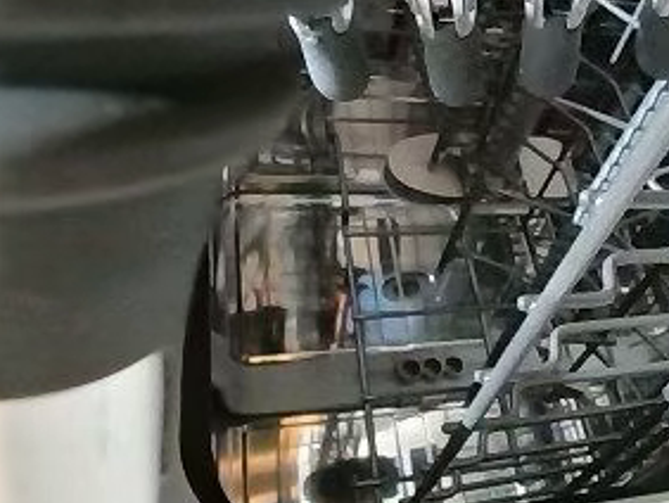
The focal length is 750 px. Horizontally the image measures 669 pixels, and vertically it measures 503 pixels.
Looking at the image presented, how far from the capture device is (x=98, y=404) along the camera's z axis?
0.068 m

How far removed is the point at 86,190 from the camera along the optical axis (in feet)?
0.181

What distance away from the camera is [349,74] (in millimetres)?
180

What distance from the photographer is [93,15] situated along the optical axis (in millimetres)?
51

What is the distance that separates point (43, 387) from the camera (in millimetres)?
65

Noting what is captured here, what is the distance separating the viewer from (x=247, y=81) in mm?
60

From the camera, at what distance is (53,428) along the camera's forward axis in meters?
0.067

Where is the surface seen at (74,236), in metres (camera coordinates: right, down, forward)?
(-0.018, -0.001, 0.058)

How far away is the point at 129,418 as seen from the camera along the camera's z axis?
7.1 cm

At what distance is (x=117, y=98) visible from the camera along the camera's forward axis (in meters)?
0.054
